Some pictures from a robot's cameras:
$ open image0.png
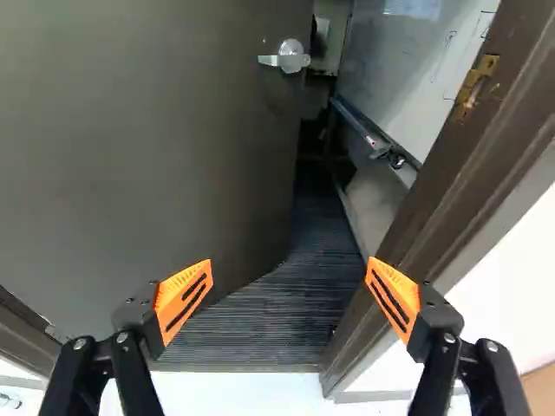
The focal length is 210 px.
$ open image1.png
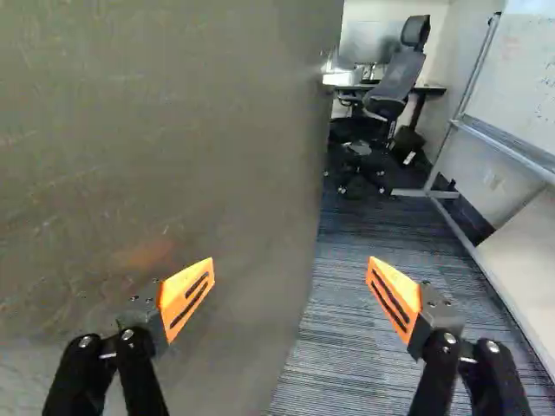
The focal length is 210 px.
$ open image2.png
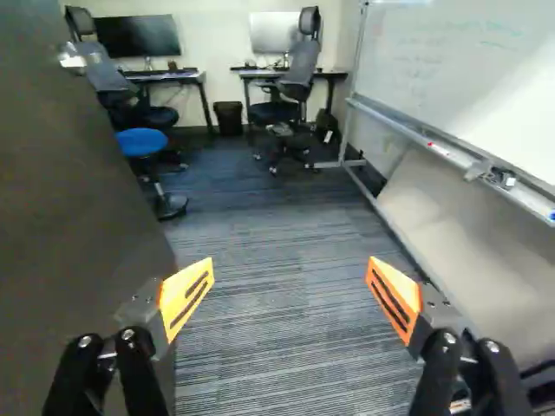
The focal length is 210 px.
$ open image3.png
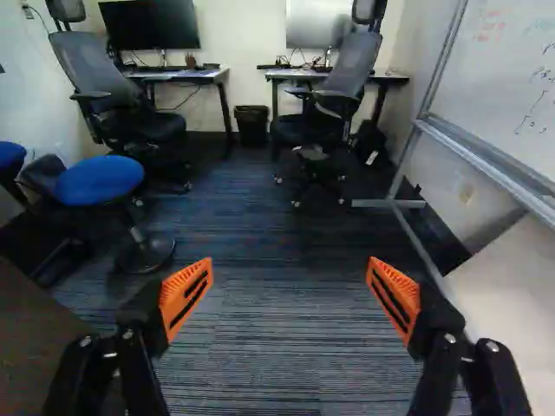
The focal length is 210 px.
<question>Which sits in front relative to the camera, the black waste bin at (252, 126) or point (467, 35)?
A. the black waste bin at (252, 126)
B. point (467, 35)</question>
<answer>B</answer>
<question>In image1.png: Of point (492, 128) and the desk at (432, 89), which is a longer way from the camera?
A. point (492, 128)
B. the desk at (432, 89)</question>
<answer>B</answer>
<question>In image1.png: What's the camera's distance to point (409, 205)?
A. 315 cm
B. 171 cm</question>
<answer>B</answer>
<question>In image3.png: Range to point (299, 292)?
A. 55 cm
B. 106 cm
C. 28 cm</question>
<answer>B</answer>
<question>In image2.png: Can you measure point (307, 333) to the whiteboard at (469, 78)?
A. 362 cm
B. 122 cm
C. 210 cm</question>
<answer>B</answer>
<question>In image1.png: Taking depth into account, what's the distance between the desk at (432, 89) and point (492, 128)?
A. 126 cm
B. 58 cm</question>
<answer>A</answer>
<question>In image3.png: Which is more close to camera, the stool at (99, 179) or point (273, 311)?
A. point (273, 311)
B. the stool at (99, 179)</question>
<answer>B</answer>
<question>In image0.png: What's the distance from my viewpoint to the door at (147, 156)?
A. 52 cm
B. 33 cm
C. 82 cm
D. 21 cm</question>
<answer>A</answer>
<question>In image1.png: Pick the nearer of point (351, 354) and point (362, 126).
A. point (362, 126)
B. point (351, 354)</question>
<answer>B</answer>
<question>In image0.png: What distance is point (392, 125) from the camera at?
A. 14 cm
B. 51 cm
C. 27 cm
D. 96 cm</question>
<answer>D</answer>
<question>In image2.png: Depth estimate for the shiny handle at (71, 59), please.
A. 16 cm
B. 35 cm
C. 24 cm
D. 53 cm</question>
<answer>D</answer>
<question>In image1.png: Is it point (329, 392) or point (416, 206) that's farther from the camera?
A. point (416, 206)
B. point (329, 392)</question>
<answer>A</answer>
